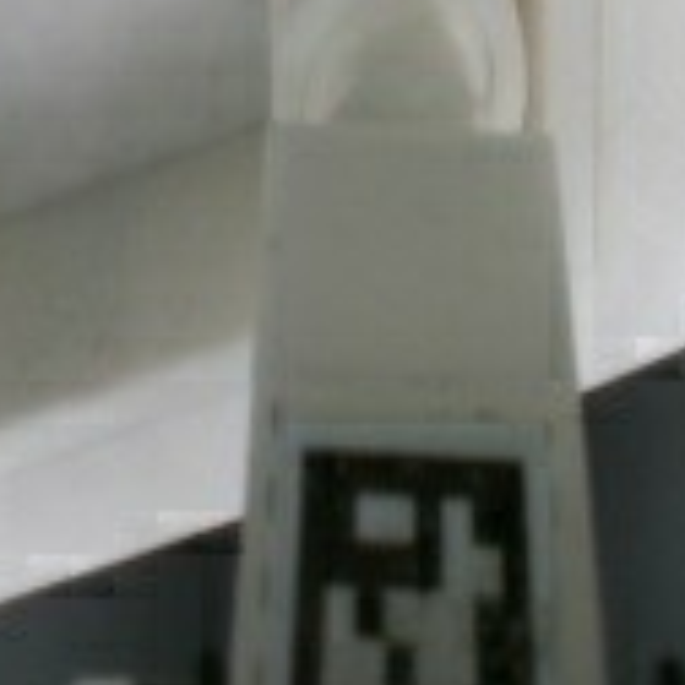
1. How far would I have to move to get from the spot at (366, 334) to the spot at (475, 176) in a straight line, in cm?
1.5 cm
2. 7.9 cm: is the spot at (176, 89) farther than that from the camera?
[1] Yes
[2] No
[1] Yes
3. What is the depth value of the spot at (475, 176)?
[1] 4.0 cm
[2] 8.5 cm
[2] 8.5 cm
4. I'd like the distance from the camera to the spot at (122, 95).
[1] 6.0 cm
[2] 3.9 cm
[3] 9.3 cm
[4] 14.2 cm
[4] 14.2 cm
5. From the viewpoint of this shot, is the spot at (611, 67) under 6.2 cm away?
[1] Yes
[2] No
[2] No
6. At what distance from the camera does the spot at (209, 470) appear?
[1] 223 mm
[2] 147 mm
[2] 147 mm
